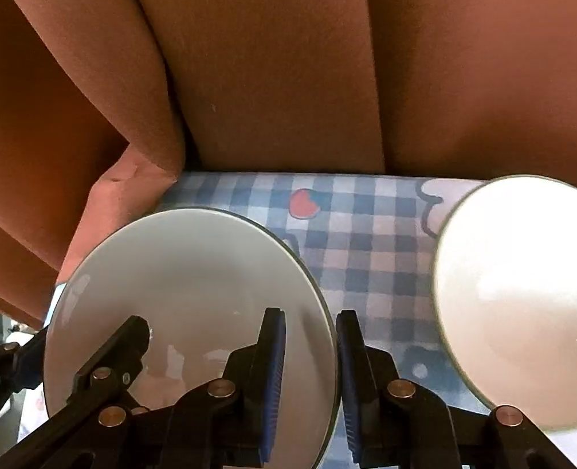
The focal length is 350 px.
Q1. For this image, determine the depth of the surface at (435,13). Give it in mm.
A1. 127 mm from the camera.

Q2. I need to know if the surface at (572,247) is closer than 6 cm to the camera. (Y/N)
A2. N.

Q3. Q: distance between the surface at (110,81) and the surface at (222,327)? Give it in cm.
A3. Roughly 12.5 cm in a straight line.

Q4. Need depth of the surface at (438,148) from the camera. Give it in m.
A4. Roughly 0.215 m.

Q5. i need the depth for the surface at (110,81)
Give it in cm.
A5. Roughly 13.9 cm.

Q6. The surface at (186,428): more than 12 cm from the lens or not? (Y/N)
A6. N.

